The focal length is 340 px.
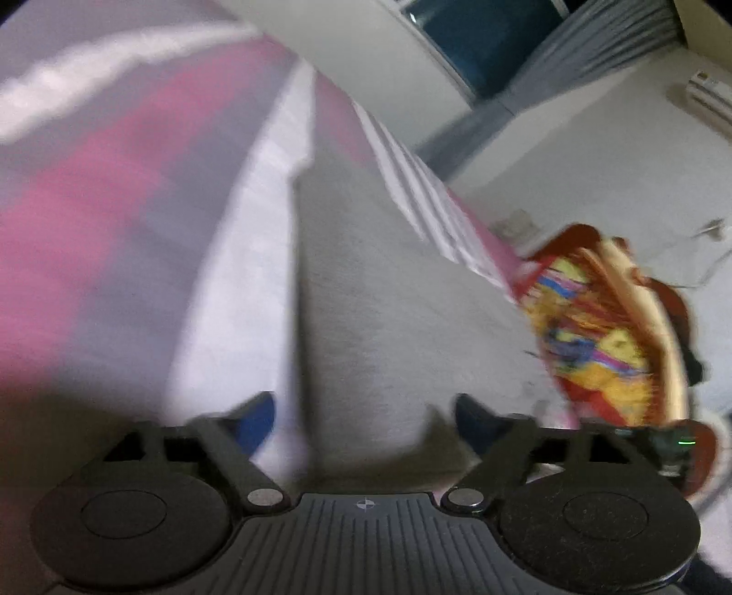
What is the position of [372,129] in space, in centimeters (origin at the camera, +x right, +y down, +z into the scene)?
(0.9, -41.2, 68.5)

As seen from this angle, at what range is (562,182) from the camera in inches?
63.16

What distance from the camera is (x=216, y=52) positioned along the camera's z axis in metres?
0.268

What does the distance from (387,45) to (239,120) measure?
1619mm

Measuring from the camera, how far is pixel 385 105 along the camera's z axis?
5.100 ft

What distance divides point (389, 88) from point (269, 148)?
64.92 inches

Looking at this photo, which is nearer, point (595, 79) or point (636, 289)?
point (636, 289)

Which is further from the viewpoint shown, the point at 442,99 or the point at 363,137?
the point at 442,99

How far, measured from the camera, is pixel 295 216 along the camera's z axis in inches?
7.57

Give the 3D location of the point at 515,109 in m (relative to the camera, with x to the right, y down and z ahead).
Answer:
(0.848, -1.179, 1.578)

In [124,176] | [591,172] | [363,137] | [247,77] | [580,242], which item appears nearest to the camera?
[124,176]

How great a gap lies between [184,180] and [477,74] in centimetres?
200.1

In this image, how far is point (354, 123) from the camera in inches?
21.69

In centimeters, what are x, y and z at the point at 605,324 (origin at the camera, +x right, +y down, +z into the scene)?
(61.3, 2.5, 72.7)

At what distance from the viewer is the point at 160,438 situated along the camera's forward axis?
71 mm

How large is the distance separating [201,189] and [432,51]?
1823 millimetres

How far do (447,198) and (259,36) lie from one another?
659mm

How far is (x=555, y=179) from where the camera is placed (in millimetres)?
1645

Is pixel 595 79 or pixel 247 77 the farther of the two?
pixel 595 79

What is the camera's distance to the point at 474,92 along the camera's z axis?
1.584 metres

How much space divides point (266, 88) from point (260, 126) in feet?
0.419

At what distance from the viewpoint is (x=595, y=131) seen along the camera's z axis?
1.518m

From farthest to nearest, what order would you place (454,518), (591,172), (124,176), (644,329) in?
(591,172) > (644,329) > (124,176) > (454,518)
